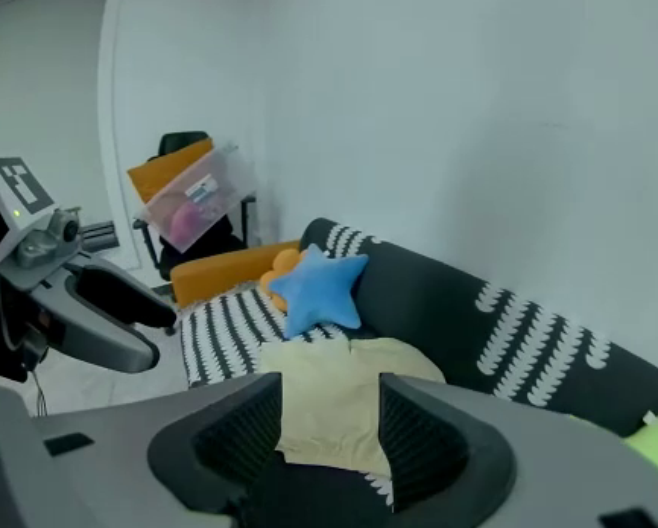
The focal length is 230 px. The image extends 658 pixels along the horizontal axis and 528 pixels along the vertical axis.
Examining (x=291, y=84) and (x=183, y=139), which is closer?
(x=291, y=84)

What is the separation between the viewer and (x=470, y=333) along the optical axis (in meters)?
0.47

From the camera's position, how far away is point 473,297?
1.580 ft

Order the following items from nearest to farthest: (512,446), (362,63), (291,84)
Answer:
(512,446), (362,63), (291,84)

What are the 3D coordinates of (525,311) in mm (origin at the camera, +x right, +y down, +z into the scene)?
(415, 100, 395)

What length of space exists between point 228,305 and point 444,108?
3.092 feet

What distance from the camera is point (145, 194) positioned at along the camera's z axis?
3.341ft

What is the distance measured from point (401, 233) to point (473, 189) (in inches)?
10.11

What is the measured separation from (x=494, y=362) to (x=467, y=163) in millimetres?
461

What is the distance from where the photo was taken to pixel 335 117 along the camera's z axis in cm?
81.0

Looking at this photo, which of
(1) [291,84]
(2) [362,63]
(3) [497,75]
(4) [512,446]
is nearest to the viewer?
(4) [512,446]

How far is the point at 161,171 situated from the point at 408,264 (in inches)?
51.63

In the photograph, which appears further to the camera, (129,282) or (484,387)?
(484,387)

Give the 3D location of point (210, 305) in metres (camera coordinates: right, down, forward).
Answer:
(-0.461, 0.160, 0.830)

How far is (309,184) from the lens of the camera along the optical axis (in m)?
1.08

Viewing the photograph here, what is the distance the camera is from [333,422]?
0.44 meters

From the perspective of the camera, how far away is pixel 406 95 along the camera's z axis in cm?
54.5

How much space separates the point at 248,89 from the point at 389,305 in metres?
1.61

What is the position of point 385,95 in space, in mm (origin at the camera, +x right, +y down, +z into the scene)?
(172, -516, 601)

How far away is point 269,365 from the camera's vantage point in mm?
573

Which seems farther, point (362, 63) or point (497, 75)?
point (362, 63)

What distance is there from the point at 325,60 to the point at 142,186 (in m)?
1.10

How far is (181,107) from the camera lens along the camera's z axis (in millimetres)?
1132
